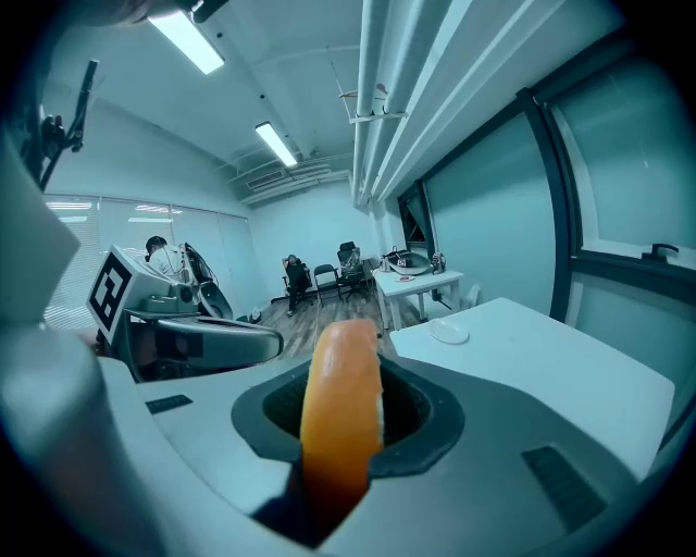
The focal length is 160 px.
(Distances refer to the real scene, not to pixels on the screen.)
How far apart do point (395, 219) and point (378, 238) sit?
727 mm

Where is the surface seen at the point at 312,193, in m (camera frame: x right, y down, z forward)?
(-0.911, -2.027, 3.749)

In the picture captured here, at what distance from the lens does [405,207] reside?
2.74m

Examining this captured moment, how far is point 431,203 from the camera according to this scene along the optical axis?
1.84 m

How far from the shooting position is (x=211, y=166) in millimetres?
2385

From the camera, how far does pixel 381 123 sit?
0.99m

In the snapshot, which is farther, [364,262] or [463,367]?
[364,262]

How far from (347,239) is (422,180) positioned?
2348 mm

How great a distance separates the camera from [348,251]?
3.51 metres

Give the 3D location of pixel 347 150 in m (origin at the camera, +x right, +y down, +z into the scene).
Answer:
(-0.051, -2.821, 3.196)

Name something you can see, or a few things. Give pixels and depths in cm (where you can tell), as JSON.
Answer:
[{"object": "bread", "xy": [342, 405]}, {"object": "plate", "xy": [446, 334], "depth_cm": 51.7}]

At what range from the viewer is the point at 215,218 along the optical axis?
2600 mm

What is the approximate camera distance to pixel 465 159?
1.02m

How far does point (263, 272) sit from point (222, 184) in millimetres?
2325

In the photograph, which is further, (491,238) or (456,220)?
(456,220)

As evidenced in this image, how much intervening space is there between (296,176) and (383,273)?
3132 millimetres

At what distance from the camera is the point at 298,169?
3157 millimetres
